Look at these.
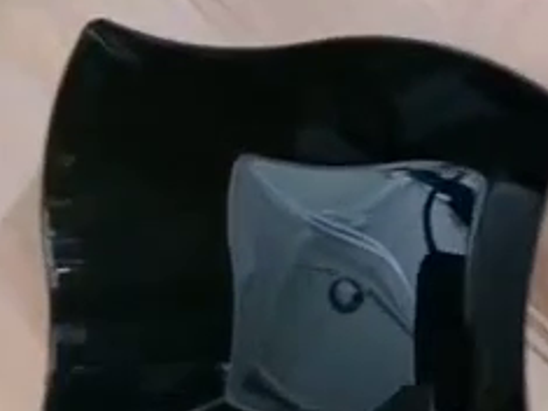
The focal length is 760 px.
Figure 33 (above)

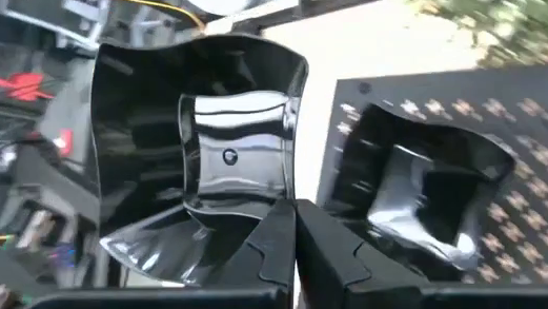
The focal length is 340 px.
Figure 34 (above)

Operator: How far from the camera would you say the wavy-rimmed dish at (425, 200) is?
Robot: About 0.208 m
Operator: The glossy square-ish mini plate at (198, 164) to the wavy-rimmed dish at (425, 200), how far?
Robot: About 0.142 m
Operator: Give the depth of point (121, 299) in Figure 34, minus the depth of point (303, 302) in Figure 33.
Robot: -0.106 m
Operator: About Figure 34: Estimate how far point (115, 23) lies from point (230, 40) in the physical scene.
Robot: About 3.306 m
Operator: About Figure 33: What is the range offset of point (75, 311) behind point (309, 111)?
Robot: About 0.024 m
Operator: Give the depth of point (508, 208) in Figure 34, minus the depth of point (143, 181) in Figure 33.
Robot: 0.032 m
